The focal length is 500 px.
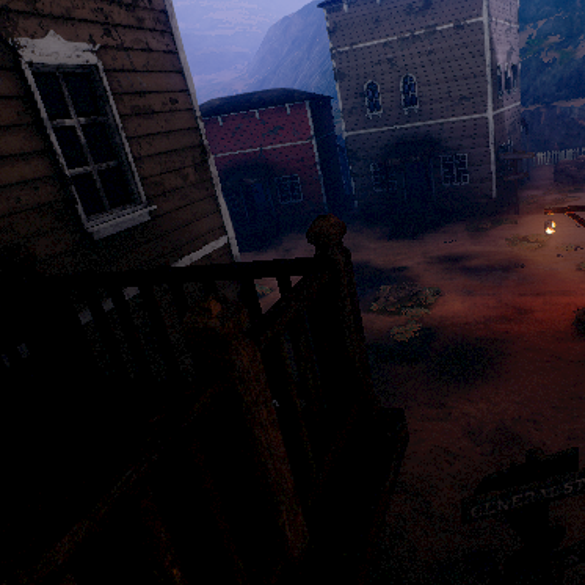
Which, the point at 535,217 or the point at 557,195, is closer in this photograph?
the point at 535,217

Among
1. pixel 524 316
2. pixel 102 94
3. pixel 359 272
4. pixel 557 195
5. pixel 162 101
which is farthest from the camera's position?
pixel 557 195

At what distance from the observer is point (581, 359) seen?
11233 millimetres

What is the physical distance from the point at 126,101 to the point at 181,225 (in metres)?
1.42

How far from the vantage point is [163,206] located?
6.21 meters

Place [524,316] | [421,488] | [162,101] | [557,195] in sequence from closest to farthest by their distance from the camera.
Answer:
[162,101]
[421,488]
[524,316]
[557,195]

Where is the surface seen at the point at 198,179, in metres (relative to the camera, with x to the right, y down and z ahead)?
(-1.15, -1.42, 6.84)

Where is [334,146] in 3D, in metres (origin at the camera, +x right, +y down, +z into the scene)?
(3.13, -9.87, 35.10)

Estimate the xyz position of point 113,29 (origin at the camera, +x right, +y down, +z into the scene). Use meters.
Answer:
(-1.77, -2.68, 5.74)

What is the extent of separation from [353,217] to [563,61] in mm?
27535

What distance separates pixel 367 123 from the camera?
2712 cm

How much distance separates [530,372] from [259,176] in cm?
2027

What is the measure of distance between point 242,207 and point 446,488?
2491 cm

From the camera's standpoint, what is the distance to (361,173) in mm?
28366

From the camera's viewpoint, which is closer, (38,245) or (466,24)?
(38,245)

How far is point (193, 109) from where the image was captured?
6.85 meters

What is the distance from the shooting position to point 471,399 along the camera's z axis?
35.4ft

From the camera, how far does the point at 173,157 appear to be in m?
6.44

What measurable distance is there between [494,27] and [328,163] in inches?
475

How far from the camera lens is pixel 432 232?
24700mm

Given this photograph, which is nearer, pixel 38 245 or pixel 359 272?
pixel 38 245

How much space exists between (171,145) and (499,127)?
23.0m

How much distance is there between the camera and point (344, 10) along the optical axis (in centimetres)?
2574
